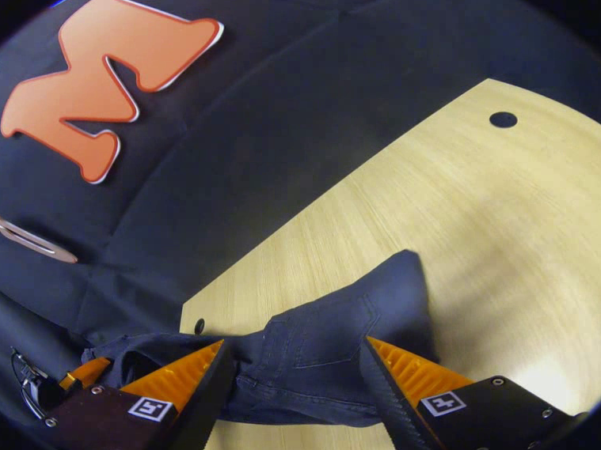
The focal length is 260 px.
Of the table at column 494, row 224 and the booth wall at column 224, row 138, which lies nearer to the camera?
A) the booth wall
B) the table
B

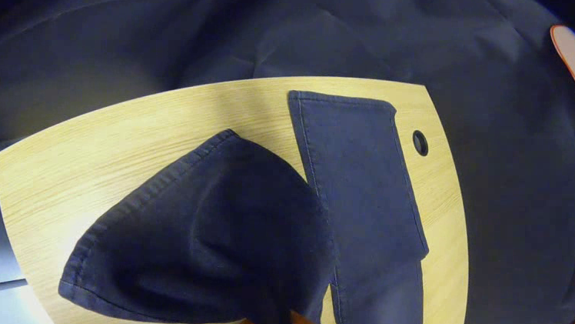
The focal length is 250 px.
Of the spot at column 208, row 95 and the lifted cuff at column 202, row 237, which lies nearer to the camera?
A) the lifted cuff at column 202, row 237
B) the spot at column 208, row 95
A

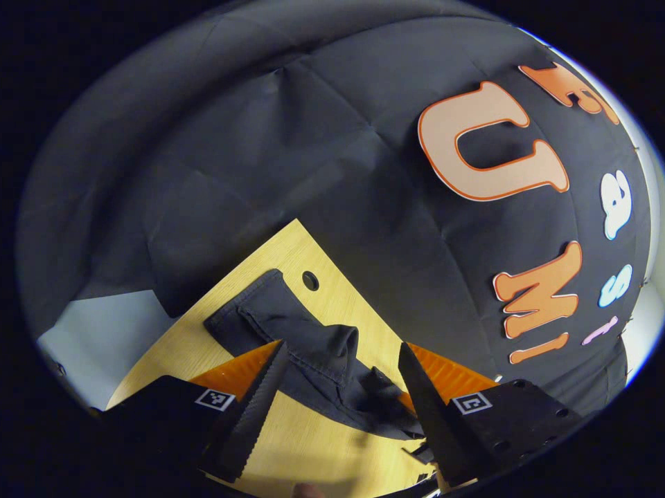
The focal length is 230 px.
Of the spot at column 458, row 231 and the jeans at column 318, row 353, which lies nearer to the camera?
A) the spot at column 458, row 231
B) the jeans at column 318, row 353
B

